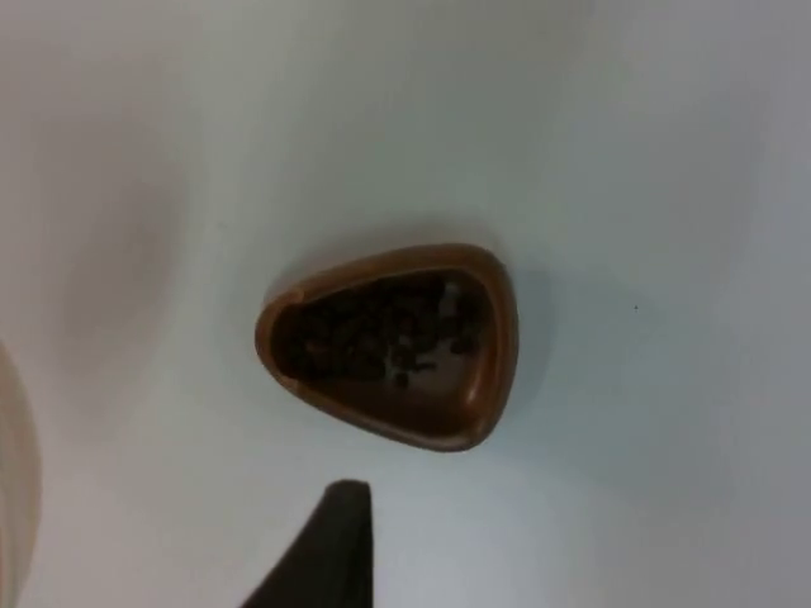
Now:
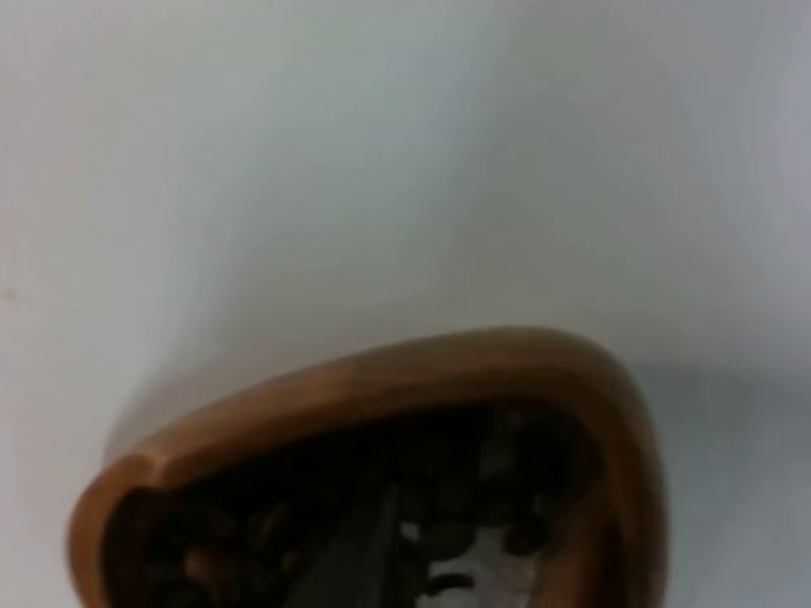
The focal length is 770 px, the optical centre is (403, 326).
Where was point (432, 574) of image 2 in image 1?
[417, 362]
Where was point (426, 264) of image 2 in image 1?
[418, 215]
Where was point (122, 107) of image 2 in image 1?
[280, 137]
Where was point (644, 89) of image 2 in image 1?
[522, 137]
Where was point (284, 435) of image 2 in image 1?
[352, 287]
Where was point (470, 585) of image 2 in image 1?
[434, 368]
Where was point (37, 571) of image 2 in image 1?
[228, 356]
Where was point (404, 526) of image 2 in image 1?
[402, 337]
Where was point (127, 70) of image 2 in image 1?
[283, 120]
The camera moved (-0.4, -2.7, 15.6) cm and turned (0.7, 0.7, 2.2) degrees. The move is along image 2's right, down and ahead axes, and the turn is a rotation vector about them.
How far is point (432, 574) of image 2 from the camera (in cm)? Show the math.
Match in image 1: (417, 362)
Lens distortion: small
Corrected for the turn = (417, 362) rotated by (-0.7, -0.7, -2.2) degrees = (409, 371)
Shift in y = 371 - 574 = -203 px
Pixels from centre = 371 - 326 = 45 px
Depth = (focal length · move down - pixels from centre · move ahead) / shift = (770 · (-2.7) - 45 · 15.6) / (-203) = (-2079 - 702) / (-203) = -2781 / (-203) = 13.7 cm
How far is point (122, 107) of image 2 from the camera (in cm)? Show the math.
Match in image 1: (280, 137)
Lens distortion: small
Corrected for the turn = (280, 137) rotated by (-0.7, -0.7, -2.2) degrees = (264, 152)
Shift in x = 264 - 122 = 142 px
Pixels from centre = 264 - 403 = -139 px
Depth = (focal length · move right - pixels from centre · move ahead) / shift = (770 · (-0.4) - (-139) · 15.6) / 142 = (-308 - (-2168.4)) / 142 = 1860.4 / 142 = 13.1 cm
